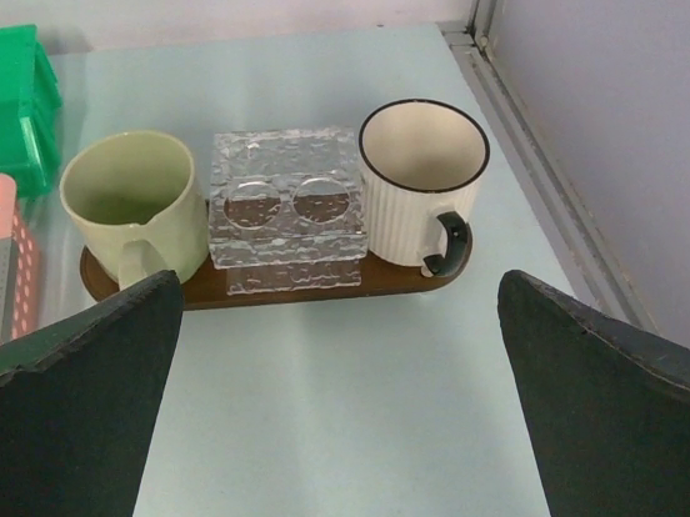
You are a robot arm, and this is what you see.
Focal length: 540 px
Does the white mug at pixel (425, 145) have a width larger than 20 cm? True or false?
False
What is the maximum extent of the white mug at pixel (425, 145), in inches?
It's about 4.7 in long.
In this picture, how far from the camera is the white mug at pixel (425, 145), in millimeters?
Depth: 400 mm.
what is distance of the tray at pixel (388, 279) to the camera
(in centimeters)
About 40.6 cm.
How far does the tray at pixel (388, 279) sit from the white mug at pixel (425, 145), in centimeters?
It comes to 10.4 cm.
